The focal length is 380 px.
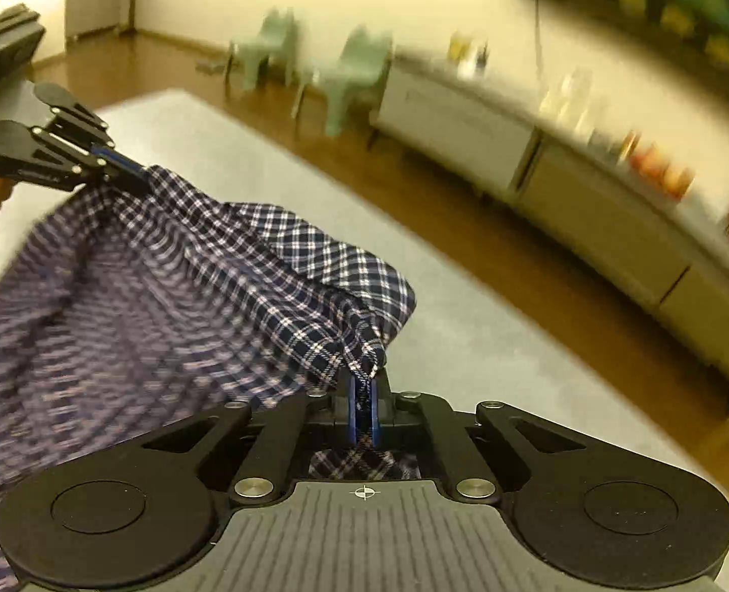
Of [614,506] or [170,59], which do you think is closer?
[614,506]

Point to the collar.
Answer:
[341,258]

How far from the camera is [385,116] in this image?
4.325ft

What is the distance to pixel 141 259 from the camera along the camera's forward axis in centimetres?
24.4

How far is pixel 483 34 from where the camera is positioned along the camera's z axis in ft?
3.770

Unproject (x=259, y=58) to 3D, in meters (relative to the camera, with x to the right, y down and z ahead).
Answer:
(-0.605, -1.364, 1.773)

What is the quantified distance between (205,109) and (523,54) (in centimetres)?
117.1

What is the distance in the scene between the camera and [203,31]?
2.338m

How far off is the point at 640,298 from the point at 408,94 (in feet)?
3.368

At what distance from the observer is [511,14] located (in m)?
1.027

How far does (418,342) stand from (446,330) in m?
0.030

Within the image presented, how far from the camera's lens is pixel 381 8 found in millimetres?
1376

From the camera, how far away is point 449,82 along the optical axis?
106.8 centimetres

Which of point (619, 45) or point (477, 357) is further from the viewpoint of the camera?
point (619, 45)

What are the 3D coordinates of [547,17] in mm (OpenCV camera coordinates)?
(649, -1003, 942)

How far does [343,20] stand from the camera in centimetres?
154.2

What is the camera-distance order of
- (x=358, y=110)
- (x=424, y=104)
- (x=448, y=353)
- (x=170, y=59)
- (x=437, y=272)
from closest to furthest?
1. (x=448, y=353)
2. (x=437, y=272)
3. (x=424, y=104)
4. (x=358, y=110)
5. (x=170, y=59)

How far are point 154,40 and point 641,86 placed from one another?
4.240 metres
